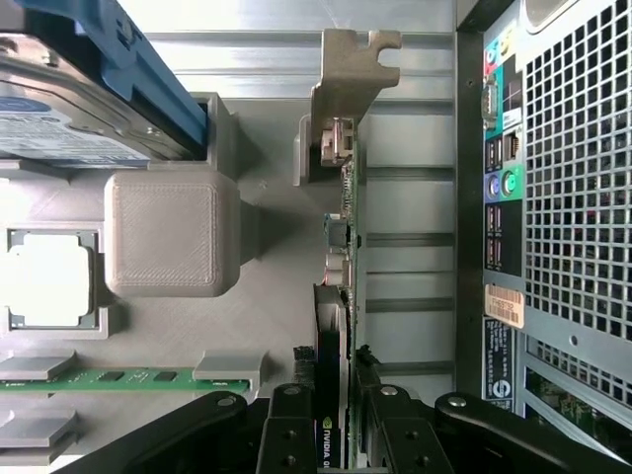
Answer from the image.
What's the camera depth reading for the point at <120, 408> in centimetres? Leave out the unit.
22.7
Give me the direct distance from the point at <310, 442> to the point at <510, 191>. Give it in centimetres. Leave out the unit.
16.4
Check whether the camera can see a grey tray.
yes
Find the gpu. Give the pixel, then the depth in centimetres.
<346, 227>, 14.7cm
